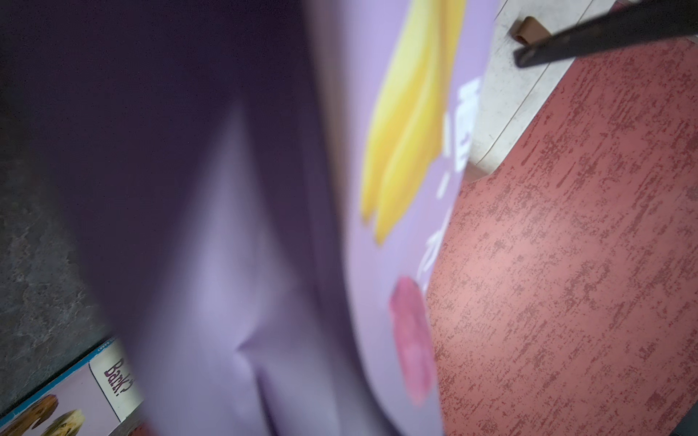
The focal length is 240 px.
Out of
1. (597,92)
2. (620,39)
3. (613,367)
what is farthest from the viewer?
(613,367)

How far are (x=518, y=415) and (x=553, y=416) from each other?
0.07 metres

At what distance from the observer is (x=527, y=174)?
1.832 feet

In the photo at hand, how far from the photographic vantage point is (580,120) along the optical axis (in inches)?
21.13

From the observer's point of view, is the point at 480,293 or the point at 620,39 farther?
the point at 480,293

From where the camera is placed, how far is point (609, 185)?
53.7 centimetres

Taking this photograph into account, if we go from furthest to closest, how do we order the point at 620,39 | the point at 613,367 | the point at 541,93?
the point at 613,367, the point at 541,93, the point at 620,39

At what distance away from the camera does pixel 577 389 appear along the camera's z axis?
57.7 centimetres

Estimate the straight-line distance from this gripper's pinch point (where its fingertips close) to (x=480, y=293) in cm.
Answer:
60.7

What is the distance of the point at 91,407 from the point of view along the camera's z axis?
24.7 cm

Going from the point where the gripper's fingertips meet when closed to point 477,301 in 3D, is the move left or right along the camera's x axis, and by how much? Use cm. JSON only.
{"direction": "right", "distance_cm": 32.0}

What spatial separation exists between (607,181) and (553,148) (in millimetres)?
132

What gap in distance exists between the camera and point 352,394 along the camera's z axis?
0.07m

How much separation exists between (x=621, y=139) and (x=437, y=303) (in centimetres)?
51.9

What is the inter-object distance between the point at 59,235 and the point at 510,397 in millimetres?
839

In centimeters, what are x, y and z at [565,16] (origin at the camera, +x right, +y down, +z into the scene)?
(24.4, -20.2, 26.9)

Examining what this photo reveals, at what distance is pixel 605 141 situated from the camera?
20.98 inches

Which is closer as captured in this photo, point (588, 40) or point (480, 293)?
point (588, 40)

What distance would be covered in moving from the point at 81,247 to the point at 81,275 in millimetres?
33

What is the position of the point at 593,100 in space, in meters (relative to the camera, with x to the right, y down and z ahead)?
(0.541, -0.229, 0.530)

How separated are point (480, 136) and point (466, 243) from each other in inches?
13.67

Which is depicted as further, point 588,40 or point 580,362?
point 580,362

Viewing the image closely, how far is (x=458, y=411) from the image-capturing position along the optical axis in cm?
61.9

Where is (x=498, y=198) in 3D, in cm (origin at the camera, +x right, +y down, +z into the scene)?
(35.7, -3.2, 57.0)

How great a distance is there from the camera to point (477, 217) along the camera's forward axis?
1.900ft

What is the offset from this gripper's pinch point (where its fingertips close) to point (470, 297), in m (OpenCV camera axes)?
(0.306, 0.140, 0.499)

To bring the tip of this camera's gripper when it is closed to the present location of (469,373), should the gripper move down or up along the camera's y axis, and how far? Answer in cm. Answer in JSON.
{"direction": "down", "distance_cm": 32.0}
